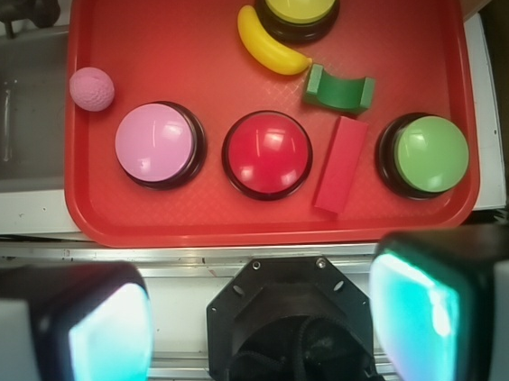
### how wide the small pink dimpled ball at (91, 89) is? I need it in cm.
approximately 4.0 cm

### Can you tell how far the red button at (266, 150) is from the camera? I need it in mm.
approximately 268 mm

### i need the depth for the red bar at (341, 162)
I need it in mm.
approximately 285 mm

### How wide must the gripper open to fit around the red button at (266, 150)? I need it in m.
approximately 0.082 m

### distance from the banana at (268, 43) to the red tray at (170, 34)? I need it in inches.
approximately 4.1 in

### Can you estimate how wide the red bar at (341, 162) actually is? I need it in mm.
approximately 29 mm

